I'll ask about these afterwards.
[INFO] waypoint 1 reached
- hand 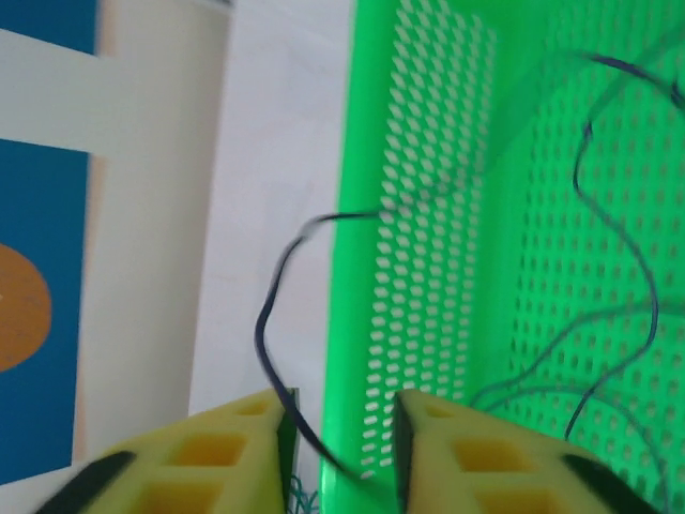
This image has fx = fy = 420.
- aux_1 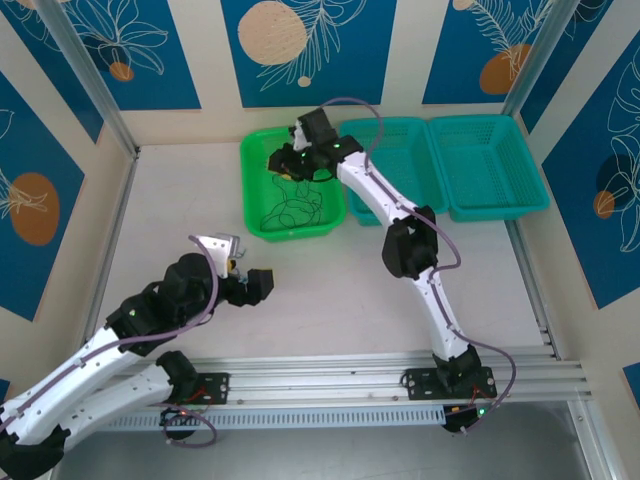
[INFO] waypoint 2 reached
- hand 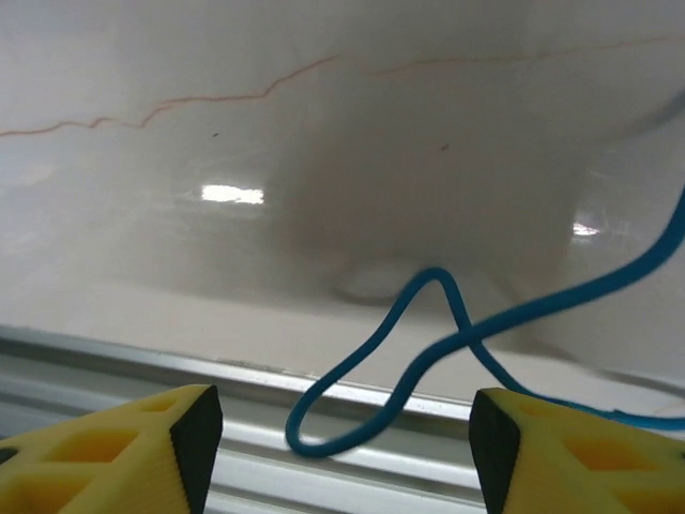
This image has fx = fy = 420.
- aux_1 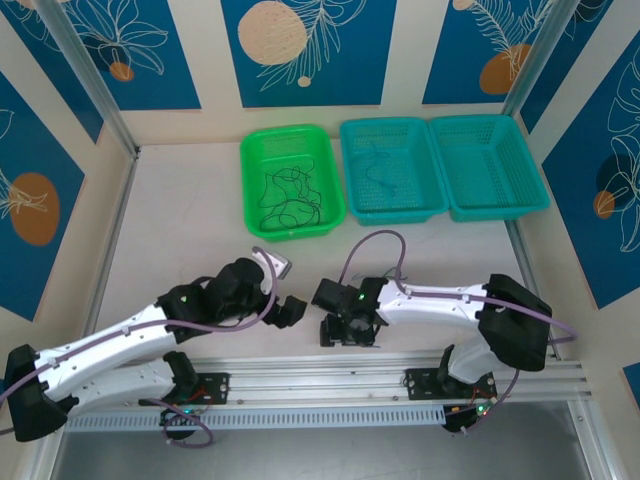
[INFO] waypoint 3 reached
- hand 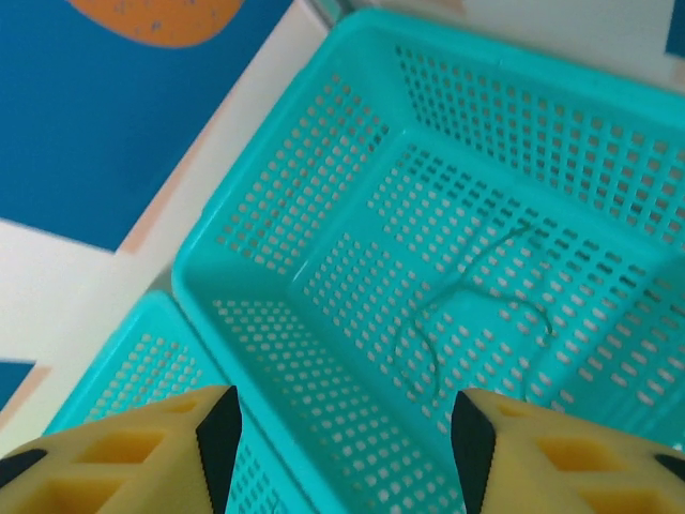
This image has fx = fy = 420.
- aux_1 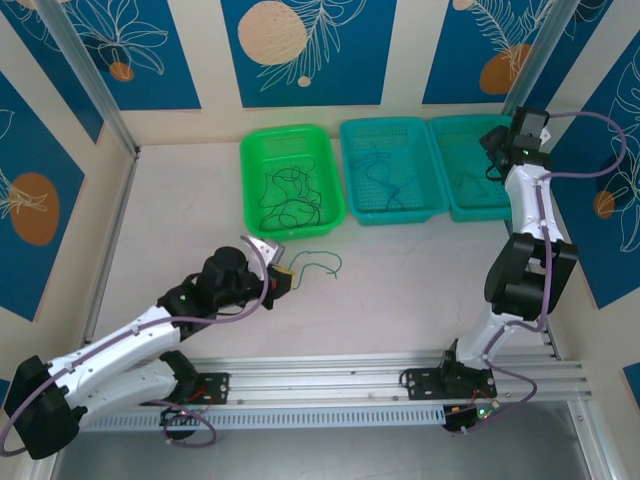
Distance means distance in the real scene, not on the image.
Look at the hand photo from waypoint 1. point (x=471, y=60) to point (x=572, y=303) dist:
13.5 cm.
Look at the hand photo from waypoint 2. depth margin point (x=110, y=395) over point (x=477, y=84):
6.7 cm.
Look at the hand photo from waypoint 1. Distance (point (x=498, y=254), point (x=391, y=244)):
6.9 cm.
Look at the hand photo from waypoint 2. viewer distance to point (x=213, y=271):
11.4 cm.
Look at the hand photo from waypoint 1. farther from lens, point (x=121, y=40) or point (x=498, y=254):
Point (x=121, y=40).
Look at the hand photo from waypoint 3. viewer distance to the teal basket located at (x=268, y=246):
37.3 cm.
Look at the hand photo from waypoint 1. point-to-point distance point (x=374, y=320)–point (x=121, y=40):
48.0 cm.
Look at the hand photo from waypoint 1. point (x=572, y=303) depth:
21.0 cm.
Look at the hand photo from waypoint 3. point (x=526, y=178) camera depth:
30.7 cm.
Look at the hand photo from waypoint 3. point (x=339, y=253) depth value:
38.3 cm.
